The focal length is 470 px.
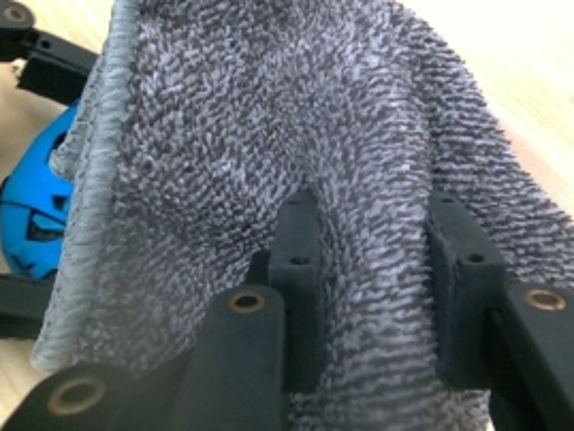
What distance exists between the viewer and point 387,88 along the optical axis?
92 mm

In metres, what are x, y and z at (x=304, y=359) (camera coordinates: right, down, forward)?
(0.003, 0.023, 0.074)

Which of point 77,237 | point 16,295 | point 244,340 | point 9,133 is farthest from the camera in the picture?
point 9,133

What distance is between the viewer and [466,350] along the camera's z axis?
74 mm

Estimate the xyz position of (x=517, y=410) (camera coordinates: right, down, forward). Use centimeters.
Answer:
(3.2, 2.7, 6.2)

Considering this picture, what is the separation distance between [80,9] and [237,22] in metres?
0.135

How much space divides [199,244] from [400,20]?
0.223ft

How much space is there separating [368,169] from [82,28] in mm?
163

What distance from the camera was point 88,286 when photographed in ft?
0.295

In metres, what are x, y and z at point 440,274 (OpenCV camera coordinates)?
(0.026, 0.010, 0.078)

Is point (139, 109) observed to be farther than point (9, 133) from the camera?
No

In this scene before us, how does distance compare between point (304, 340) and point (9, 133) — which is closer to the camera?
point (304, 340)

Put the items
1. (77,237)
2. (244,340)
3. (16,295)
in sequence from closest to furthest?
1. (244,340)
2. (77,237)
3. (16,295)

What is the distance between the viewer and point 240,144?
96 mm

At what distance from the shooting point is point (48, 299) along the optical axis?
0.125 meters

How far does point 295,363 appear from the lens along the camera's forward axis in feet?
0.242

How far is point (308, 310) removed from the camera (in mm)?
72

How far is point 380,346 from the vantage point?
3.04 inches

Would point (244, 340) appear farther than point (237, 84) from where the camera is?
No

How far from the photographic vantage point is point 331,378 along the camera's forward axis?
8.0 cm

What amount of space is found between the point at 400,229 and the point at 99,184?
56mm

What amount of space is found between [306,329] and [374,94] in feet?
0.160

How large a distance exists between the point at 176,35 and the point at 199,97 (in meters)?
0.014
